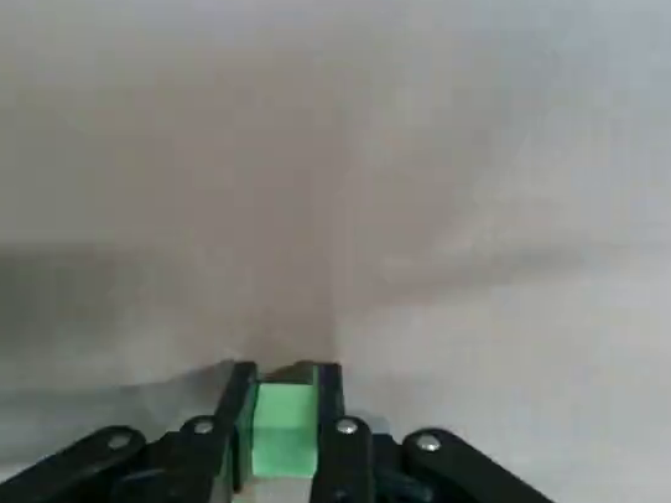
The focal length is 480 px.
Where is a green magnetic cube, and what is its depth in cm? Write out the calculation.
Pixel: (286, 413)
Edge pixels: (285, 383), (285, 476)
Apparent size = 476 - 383 = 93 px
Actual size ~ 2.5 cm
Depth = focal length * actual size / apparent size = 480 * 2.5 / 93 = 12.9 cm
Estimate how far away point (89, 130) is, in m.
0.136
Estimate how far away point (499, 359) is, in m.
0.162
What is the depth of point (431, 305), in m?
0.155
